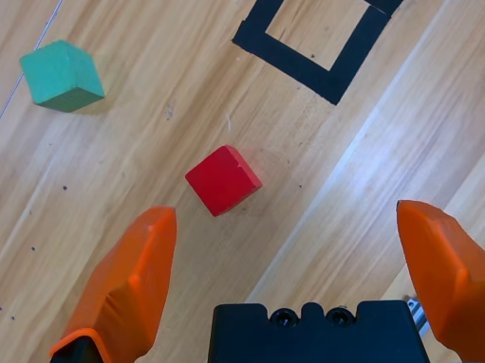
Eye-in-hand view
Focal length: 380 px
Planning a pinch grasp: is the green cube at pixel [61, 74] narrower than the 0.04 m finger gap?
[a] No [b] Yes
[a]
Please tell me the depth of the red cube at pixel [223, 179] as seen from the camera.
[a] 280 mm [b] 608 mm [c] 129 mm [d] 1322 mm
[a]
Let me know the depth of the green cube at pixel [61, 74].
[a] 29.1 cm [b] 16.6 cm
[a]
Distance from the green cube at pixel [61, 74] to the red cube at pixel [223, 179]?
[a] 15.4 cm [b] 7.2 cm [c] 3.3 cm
[a]
